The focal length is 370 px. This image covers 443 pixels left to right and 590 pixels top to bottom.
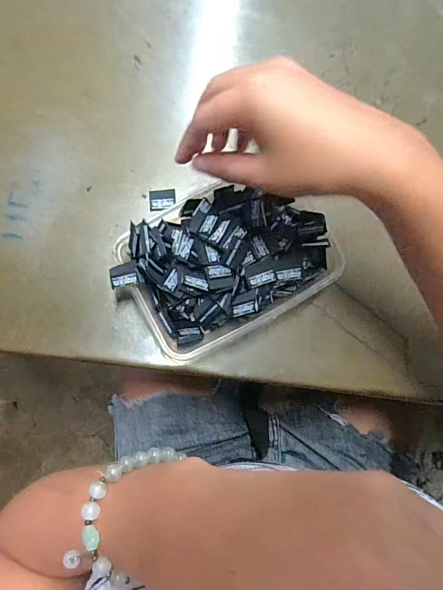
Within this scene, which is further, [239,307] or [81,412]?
[81,412]

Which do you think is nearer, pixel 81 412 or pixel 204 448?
pixel 204 448

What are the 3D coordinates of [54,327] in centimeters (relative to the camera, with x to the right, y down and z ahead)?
(-15.0, 3.2, 31.8)

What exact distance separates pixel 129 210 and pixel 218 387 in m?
0.260

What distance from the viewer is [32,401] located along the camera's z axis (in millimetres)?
960

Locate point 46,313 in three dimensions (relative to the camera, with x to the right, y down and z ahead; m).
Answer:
(-0.157, 0.019, 0.320)

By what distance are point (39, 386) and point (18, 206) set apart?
78.4cm

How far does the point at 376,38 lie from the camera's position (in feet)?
1.374

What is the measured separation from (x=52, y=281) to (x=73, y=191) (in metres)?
0.088

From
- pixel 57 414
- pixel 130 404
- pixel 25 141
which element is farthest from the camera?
pixel 57 414

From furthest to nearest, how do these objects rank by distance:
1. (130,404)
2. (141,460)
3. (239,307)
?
(130,404), (239,307), (141,460)

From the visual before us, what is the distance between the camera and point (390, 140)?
0.225 metres

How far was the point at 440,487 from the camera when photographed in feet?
2.178

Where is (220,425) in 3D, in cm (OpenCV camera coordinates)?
(-0.2, 17.5, 46.7)

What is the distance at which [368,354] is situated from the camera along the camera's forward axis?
0.353 metres

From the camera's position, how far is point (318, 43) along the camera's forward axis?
41.1 cm

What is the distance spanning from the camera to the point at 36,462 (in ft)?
3.003

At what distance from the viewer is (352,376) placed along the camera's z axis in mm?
345

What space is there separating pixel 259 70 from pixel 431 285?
167 mm

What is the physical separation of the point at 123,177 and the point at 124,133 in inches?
1.65

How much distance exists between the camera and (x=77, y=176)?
35.8 centimetres

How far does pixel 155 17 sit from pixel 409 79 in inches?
9.85

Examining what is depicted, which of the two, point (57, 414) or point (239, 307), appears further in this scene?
point (57, 414)
